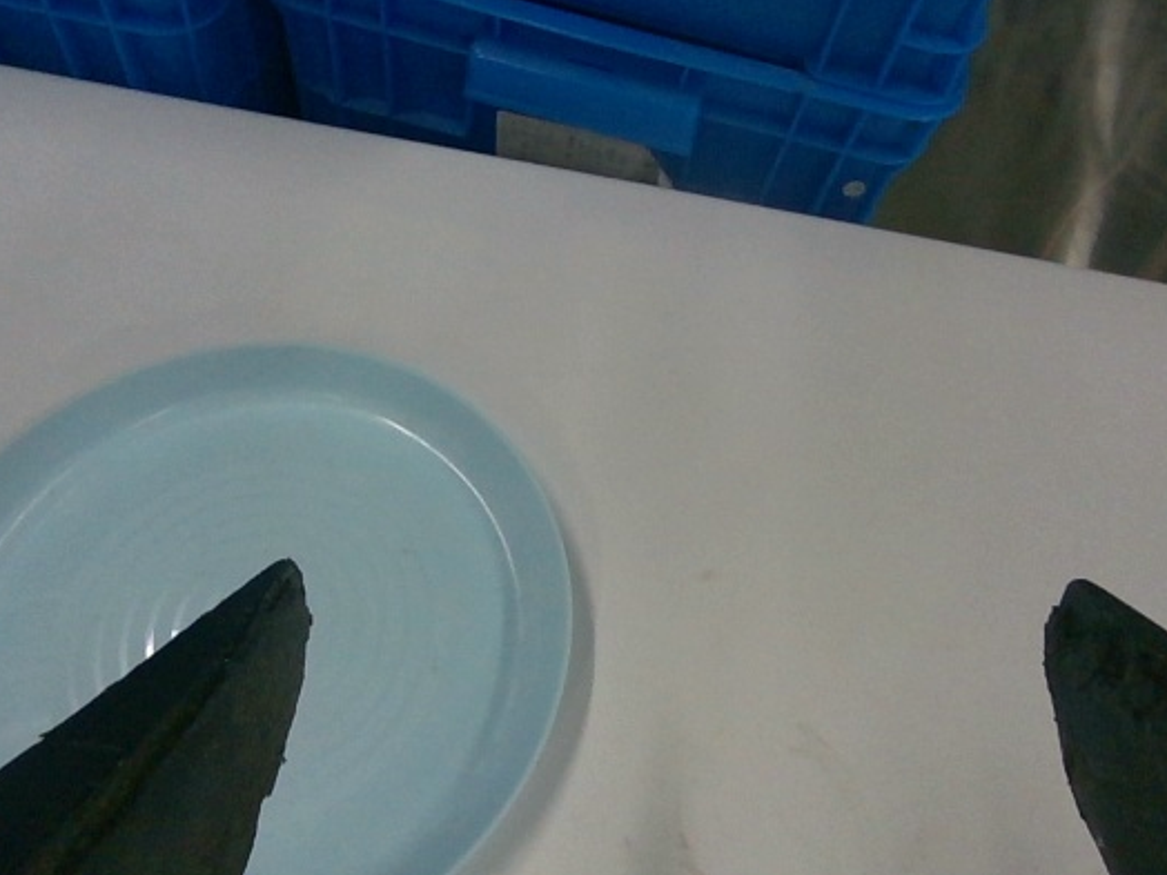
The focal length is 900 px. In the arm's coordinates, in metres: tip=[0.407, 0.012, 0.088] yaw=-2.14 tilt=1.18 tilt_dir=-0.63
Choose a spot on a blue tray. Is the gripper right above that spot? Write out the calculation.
Blue tray: pixel (348, 531)
Spot straight below the gripper: (537, 862)
Error right in the picture ≈ -0.065 m
Error up in the picture ≈ 0.091 m
Picture right, in the arm's axes = (cos(yaw), sin(yaw)) = (cos(-2.14), sin(-2.14)) = (-0.539, -0.842)
Picture up, in the arm's axes = (-sin(yaw), cos(yaw)) = (0.842, -0.539)
Move = error right × picture right + error up × picture up = -0.065 × (-0.539, -0.842) + 0.091 × (0.842, -0.539) = (0.112, 0.006) m
Target = tip + move = (0.407, 0.012) + (0.112, 0.006) = (0.519, 0.018) m
Length of the move = √(0.112² + 0.006²) = 0.112 m
Lined up (within 0.02 m)? 0.112 ≥ 0.02, so no
